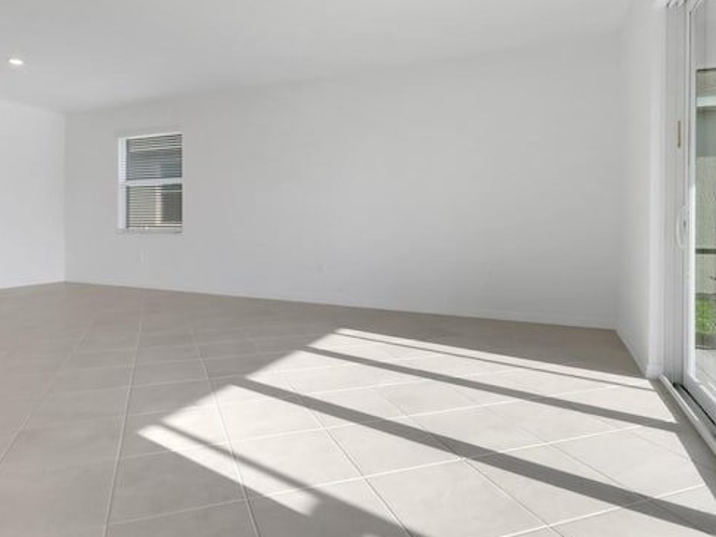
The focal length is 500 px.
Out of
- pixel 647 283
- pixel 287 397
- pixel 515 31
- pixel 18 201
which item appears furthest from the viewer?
pixel 18 201

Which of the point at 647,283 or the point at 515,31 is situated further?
the point at 515,31

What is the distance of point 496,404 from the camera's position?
8.42 feet

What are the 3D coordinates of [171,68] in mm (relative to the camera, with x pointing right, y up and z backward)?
(-1979, 2128, -5195)

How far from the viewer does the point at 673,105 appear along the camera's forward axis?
2876 mm

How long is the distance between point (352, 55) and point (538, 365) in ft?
11.0

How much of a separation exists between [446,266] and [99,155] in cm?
521

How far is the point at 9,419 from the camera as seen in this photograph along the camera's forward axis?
2238 mm

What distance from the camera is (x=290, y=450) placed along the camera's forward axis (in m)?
1.99

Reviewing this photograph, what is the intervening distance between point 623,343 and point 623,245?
2.63 feet

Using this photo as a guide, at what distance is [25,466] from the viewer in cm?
180

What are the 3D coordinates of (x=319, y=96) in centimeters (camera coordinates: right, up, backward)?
(-44, 195, -565)

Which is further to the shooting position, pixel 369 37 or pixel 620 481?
pixel 369 37

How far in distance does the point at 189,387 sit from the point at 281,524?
4.70 ft

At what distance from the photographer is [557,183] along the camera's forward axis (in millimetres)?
4685

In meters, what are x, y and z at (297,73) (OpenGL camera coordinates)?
(-0.67, 2.14, -5.43)

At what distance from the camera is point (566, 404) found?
2577mm

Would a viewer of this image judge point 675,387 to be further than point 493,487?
Yes

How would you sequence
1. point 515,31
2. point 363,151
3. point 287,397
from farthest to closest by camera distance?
1. point 363,151
2. point 515,31
3. point 287,397

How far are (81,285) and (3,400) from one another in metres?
5.01

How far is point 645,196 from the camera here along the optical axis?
10.4 ft

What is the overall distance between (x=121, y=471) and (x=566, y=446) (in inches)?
67.5

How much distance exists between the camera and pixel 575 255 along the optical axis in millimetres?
4664
